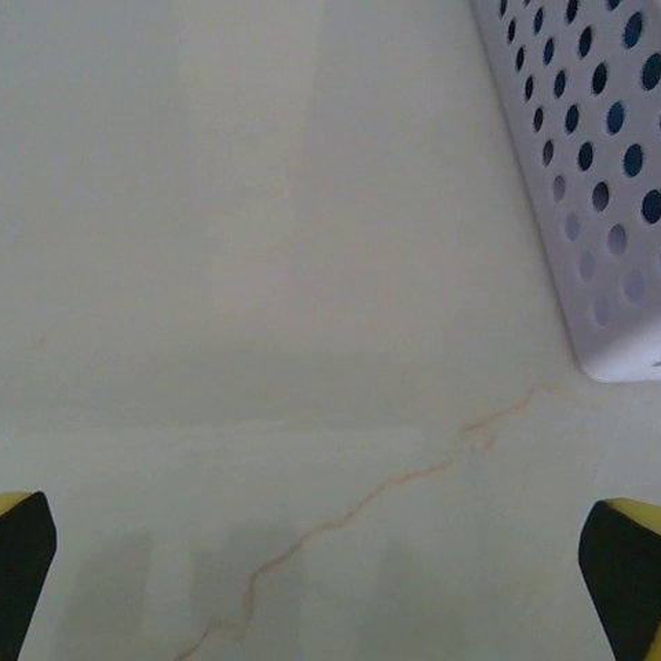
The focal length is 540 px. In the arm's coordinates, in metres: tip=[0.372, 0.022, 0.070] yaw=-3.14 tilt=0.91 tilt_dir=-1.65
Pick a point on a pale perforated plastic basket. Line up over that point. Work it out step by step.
Pale perforated plastic basket: pixel (642, 207)
Where the gripper would land: (290, 544)
Error right in the picture ≈ 0.087 m
Error up in the picture ≈ 0.081 m
Picture right, in the arm's axes = (cos(yaw), sin(yaw)) = (cos(-3.14), sin(-3.14)) = (-1.000, -0.002)
Picture up, in the arm's axes = (-sin(yaw), cos(yaw)) = (0.002, -1.000)
Move = error right × picture right + error up × picture up = 0.087 × (-1.000, -0.002) + 0.081 × (0.002, -1.000) = (-0.087, -0.081) m
New position = tip + move = (0.372, 0.022) + (-0.087, -0.081) = (0.285, -0.059) m
Distance to move = √((-0.087)² + (-0.081)²) = 0.119 m
Lined up to begin with (within 0.02 m)? 0.119 ≥ 0.02, so no
